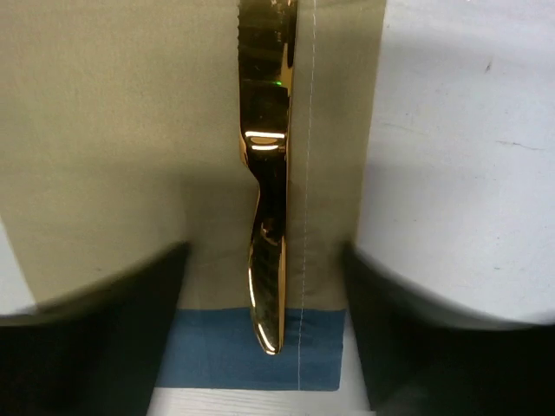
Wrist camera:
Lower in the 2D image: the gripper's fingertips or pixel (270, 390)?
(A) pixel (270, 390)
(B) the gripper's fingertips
(A)
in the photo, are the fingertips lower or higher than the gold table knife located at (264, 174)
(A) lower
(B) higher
(A)
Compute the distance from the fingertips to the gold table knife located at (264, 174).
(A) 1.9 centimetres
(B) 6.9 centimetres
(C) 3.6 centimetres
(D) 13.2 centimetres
(C)
